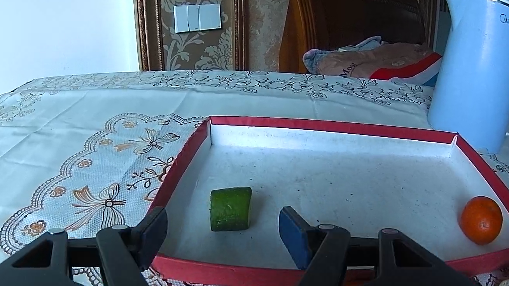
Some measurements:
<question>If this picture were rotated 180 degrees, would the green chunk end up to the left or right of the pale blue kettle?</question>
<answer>right</answer>
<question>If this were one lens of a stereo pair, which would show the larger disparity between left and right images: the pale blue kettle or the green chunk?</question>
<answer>the green chunk</answer>
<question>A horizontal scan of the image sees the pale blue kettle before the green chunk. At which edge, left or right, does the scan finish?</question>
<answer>left</answer>
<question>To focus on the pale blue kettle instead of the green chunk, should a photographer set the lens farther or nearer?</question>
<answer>farther</answer>
